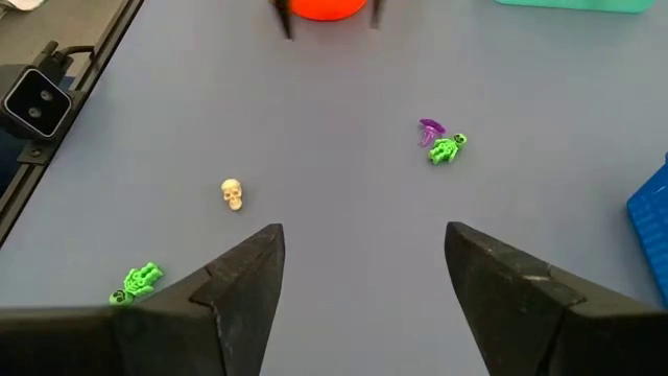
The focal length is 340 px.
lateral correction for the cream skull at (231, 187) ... left
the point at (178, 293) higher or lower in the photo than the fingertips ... lower
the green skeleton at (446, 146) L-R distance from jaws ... 8 centimetres to the right
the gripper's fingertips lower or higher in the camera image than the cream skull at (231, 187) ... lower
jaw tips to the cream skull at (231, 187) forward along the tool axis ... 15 centimetres
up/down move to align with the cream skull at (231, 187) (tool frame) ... 4 centimetres down
